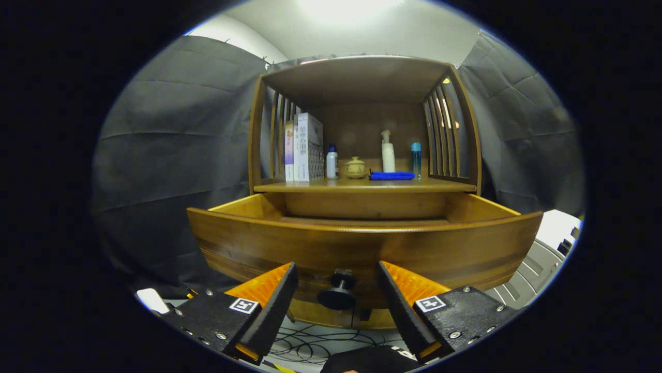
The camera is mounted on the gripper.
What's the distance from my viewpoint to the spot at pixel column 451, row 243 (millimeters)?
135 millimeters
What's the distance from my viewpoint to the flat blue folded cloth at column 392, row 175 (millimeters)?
489 millimeters
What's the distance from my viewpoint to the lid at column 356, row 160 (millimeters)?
571 millimeters
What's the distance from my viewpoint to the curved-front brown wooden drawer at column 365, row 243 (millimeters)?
151 millimeters
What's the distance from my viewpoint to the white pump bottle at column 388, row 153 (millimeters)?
559 millimeters
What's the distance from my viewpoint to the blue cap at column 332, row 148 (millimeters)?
560 millimeters
